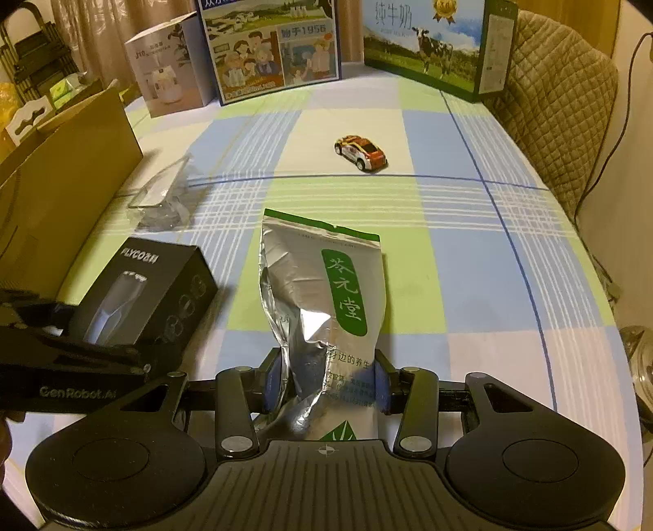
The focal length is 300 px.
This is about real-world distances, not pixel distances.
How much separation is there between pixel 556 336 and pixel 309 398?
186mm

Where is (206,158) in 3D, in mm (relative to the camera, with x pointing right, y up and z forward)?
(-151, 157, 345)

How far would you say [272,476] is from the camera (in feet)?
0.158

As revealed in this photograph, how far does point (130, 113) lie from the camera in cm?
53.2

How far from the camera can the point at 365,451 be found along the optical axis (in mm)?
56

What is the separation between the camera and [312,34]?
1.273ft

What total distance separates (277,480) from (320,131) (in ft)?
1.263

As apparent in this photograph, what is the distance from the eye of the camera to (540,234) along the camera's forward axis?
23.2 centimetres

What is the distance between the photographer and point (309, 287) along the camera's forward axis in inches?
5.32

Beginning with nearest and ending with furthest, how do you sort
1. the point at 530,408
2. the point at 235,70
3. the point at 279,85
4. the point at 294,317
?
the point at 530,408 → the point at 294,317 → the point at 235,70 → the point at 279,85

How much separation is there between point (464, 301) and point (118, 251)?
10.04 inches

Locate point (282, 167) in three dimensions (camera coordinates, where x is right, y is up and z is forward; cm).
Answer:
(-4.7, 12.5, 31.3)

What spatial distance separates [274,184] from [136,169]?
0.241 m

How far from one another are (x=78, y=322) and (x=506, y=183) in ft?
1.325

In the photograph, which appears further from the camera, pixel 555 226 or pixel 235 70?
pixel 235 70

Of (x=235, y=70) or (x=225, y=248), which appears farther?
(x=235, y=70)

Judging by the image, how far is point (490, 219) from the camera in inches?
9.70

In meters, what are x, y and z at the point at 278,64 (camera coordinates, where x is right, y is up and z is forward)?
(-0.081, 0.369, 0.417)

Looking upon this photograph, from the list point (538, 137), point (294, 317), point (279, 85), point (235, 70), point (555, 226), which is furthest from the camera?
point (538, 137)

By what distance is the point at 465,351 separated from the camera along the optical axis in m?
0.179

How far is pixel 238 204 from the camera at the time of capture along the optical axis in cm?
28.2

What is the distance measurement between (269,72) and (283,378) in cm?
50.7

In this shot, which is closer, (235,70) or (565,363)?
(565,363)
